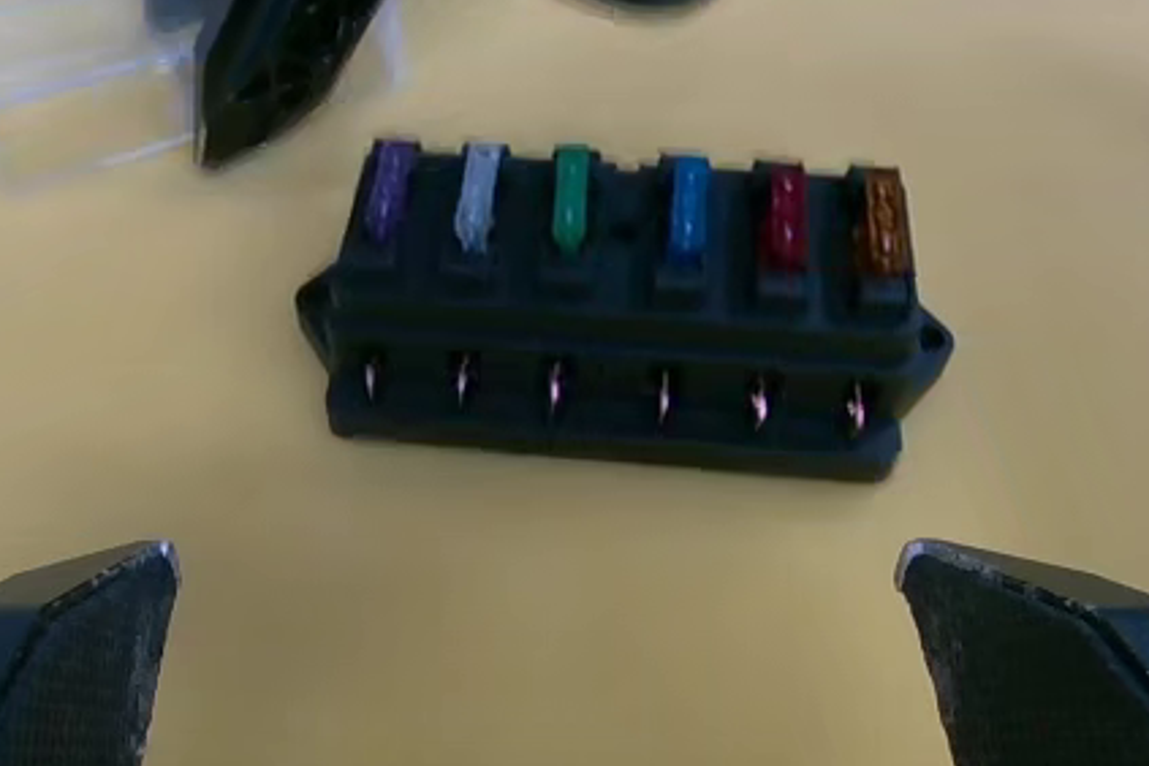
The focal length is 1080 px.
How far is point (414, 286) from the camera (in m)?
0.165
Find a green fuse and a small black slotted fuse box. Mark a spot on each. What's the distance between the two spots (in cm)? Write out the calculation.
Green fuse: pixel (577, 156), depth ≈ 16.9 cm
Small black slotted fuse box: pixel (685, 311), depth ≈ 16.1 cm
Difference across the image ≈ 3.0 cm
Depth difference = 16.9 - 16.1 = 0.8 cm
Straight-line distance = √(difference across the image² + depth difference²) = √(3.0² + 0.8²) = 3.1 cm
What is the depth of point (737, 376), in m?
0.165
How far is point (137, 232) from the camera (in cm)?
21.4
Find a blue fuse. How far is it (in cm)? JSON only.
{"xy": [473, 221], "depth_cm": 16.4}
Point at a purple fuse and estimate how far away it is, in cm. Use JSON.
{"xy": [395, 156], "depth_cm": 17.2}
